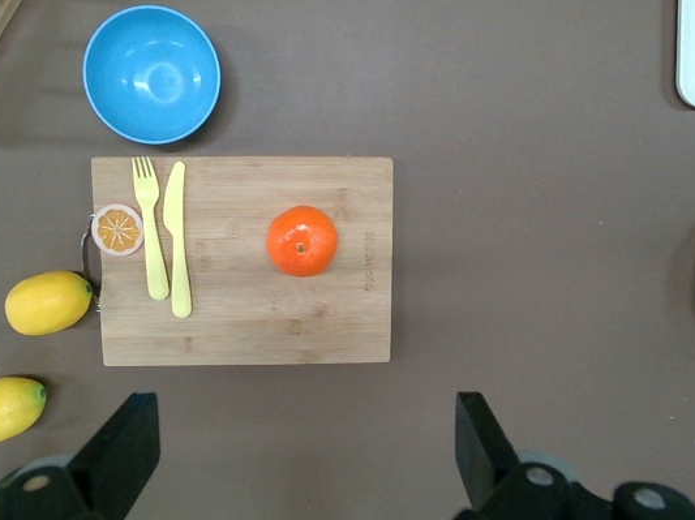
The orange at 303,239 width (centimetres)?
about 7.3 centimetres
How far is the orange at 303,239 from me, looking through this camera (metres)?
about 0.511 metres
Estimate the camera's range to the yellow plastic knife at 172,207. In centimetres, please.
about 55.2 centimetres
